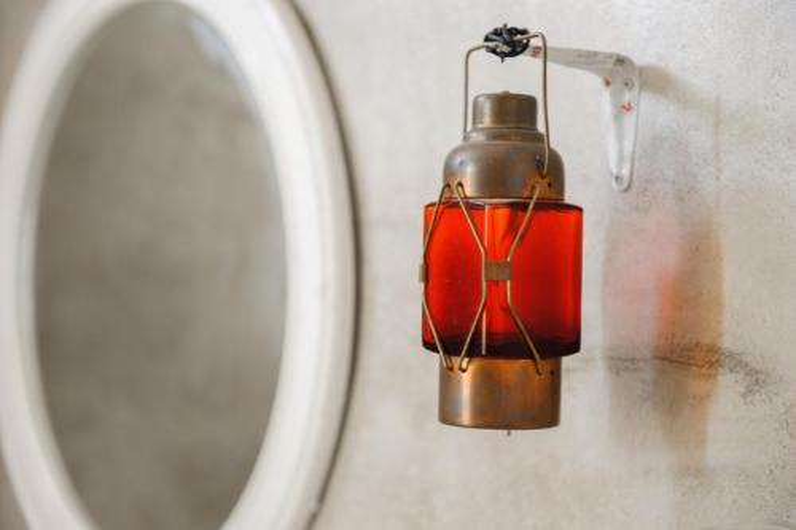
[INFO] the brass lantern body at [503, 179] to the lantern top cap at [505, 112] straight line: 5.1 centimetres
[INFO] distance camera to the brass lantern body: 98.8 centimetres
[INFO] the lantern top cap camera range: 100.5 centimetres
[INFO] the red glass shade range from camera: 98.5 centimetres
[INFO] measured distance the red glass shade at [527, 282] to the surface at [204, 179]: 52.5 centimetres
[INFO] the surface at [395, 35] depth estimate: 127.4 centimetres
